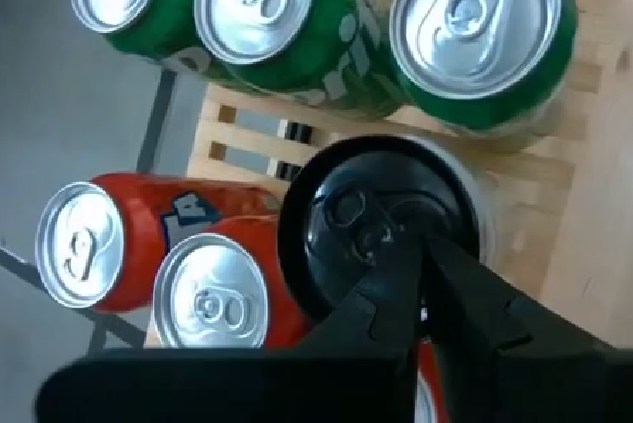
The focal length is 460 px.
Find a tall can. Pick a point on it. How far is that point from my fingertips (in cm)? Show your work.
Where the fingertips would meet: at (422, 252), depth ≈ 11.0 cm
Tall can: at (483, 7), depth ≈ 13.8 cm
Forward = object depth - fingertip depth = 13.8 - 11.0 = 2.8 cm
Right of the fingertips ≈ 2.1 cm
Down from the fingertips ≈ -6.9 cm
Distance = √(forward² + right² + down²) = √(2.8² + 2.1² + (-6.9)²) = 7.7 cm
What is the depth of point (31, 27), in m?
1.905
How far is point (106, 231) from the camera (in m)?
0.191
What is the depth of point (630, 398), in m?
0.035
